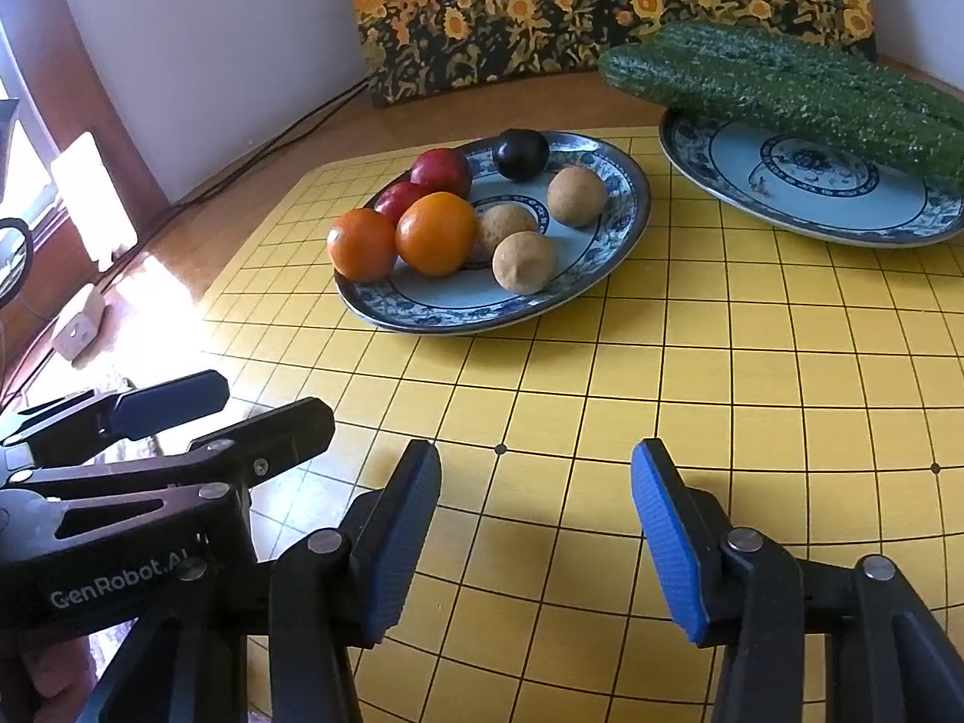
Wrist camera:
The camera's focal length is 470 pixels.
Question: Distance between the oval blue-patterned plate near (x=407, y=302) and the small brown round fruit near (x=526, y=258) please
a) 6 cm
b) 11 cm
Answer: a) 6 cm

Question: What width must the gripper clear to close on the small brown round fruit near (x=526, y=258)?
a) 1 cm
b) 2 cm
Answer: b) 2 cm

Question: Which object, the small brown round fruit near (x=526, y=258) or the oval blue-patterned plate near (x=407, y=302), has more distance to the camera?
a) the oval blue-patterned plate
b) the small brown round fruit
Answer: a) the oval blue-patterned plate

